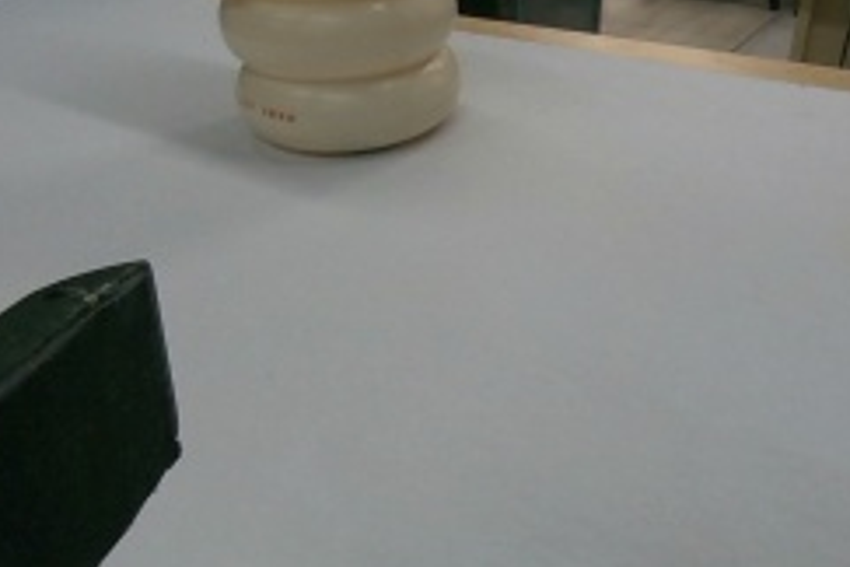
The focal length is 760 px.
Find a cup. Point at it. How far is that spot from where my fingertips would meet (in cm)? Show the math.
Where the fingertips would meet: pixel (552, 344), depth ~ 11.2 cm
Cup: pixel (341, 19), depth ~ 29.9 cm
Forward = object depth - fingertip depth = 29.9 - 11.2 = 18.7 cm
Right of the fingertips ~ -6.8 cm
Down from the fingertips ~ -11.7 cm
Total distance = sqrt(forward**2 + right**2 + down**2) = sqrt(18.7**2 + (-6.8)**2 + (-11.7)**2) = 23.1 cm
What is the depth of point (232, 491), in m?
0.180
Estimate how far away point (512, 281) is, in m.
0.250
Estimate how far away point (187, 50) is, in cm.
47.6
